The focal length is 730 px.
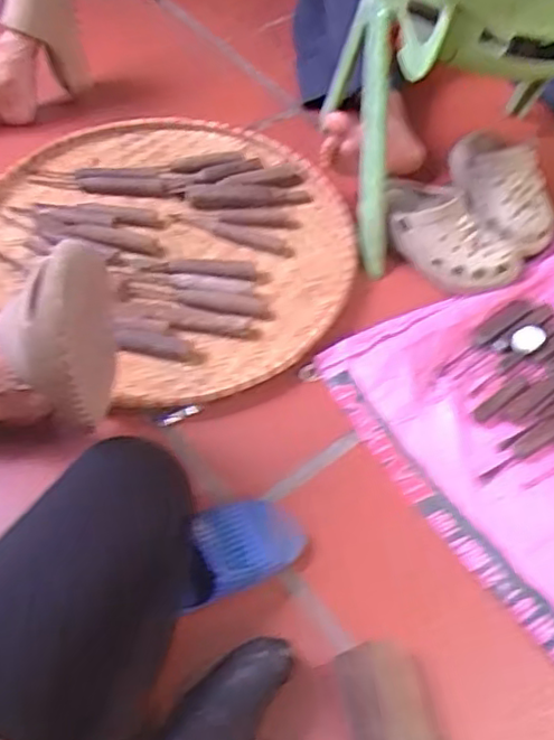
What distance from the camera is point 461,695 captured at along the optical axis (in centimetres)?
71.3

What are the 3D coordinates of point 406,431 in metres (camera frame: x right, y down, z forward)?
(0.152, 0.071, 0.850)

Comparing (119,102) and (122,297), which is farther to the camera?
(119,102)

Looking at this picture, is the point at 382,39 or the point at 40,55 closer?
the point at 382,39

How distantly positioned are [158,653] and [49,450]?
27.4cm

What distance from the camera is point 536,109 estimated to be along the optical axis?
118.9 cm

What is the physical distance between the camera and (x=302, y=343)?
0.875 m

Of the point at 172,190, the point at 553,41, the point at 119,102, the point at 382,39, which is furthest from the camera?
the point at 119,102

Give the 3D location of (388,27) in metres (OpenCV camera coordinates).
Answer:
(0.143, -0.439, 0.919)

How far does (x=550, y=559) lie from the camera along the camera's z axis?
0.772m

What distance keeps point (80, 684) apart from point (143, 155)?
75.3 cm

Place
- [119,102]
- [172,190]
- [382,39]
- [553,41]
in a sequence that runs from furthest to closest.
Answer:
[119,102]
[172,190]
[382,39]
[553,41]

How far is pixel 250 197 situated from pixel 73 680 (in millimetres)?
657

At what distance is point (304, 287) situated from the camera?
38.17 inches

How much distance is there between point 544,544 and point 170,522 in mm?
400

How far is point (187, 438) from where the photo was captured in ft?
2.753

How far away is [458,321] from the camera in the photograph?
0.929 metres

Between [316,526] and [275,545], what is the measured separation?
0.223 ft

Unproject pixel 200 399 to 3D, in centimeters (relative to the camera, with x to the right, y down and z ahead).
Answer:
(-8.7, 3.3, 84.7)

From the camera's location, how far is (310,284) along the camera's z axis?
96.9cm

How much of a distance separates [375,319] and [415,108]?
1.601ft

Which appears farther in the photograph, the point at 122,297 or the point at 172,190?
the point at 172,190

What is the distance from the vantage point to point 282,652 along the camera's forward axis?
67.0 centimetres
